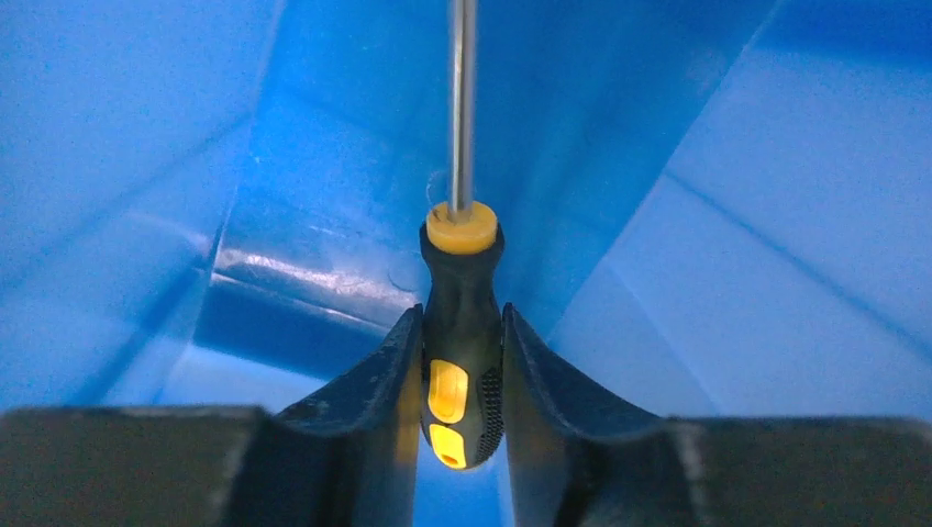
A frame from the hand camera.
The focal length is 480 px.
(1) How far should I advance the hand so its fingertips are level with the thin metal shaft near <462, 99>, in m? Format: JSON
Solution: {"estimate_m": 0.014}
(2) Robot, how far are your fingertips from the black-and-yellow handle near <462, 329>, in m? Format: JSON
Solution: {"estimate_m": 0.026}
